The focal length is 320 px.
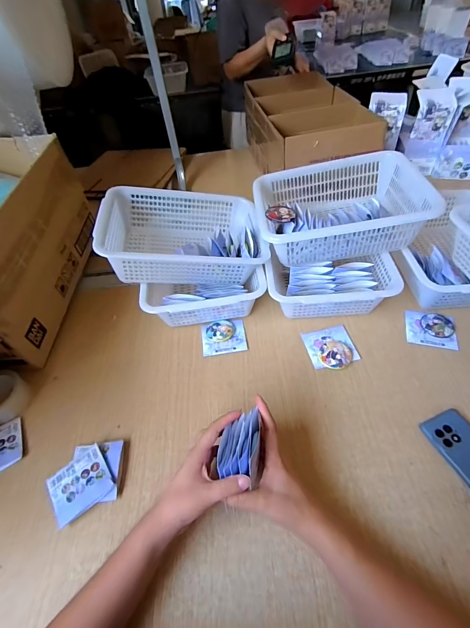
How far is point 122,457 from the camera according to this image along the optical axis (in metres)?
0.536

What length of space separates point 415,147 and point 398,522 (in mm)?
1013

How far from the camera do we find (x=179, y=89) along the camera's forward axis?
5.758 feet

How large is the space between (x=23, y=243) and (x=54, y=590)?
0.560 meters

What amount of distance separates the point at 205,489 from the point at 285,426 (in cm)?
19.4

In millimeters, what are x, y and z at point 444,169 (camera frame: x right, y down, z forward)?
(643, -443, 987)

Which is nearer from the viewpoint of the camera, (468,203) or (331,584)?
(331,584)

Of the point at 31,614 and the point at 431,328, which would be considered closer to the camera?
the point at 31,614

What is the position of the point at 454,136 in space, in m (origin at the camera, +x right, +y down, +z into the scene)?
(0.688, -0.557, 1.011)

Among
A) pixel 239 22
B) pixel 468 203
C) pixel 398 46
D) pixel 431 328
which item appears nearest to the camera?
pixel 431 328

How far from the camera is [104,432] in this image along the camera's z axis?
56.9cm

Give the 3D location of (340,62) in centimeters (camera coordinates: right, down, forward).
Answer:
(60.7, -144.4, 185.0)

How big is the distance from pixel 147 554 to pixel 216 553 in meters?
0.109

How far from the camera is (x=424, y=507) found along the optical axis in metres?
0.470

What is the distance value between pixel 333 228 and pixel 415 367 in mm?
307

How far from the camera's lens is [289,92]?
1025mm

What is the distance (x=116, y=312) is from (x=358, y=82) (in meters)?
1.961

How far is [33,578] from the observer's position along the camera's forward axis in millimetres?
444

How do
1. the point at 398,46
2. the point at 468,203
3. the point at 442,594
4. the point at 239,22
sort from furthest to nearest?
the point at 398,46, the point at 239,22, the point at 468,203, the point at 442,594

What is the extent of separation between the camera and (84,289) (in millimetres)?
806

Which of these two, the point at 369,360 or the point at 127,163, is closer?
the point at 369,360

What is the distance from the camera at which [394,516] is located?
468 mm

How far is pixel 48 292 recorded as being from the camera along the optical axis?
2.213 feet
